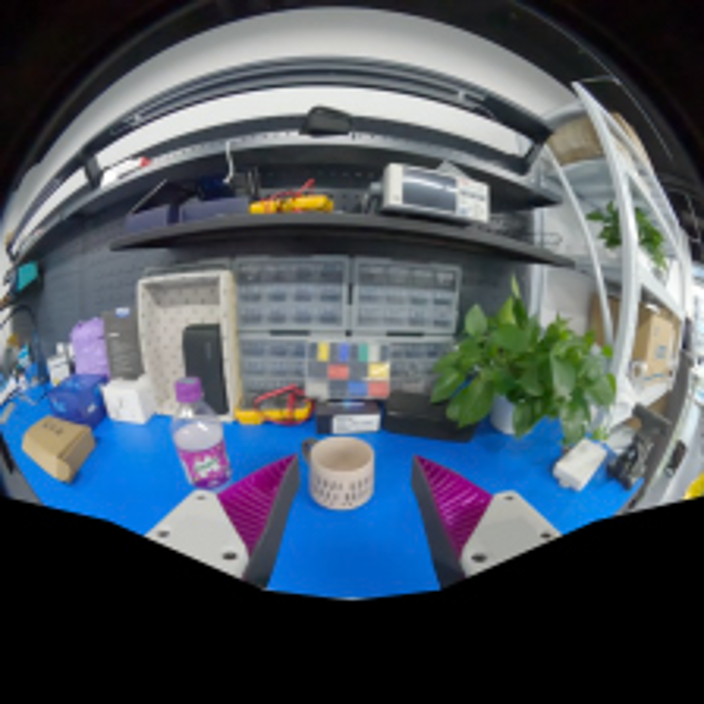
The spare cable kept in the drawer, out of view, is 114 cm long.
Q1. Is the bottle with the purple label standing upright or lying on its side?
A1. The bottle is standing upright.

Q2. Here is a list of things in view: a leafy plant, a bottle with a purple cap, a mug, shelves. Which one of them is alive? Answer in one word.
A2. Plant

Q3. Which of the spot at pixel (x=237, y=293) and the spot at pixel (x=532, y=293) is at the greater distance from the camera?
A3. the spot at pixel (x=532, y=293)

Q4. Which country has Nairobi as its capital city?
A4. Kenya

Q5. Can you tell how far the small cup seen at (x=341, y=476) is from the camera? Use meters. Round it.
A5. ~0.34 meters

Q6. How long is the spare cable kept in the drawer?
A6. The spare cable is 114 cm long.

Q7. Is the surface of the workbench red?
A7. No, the surface of the workbench is blue.

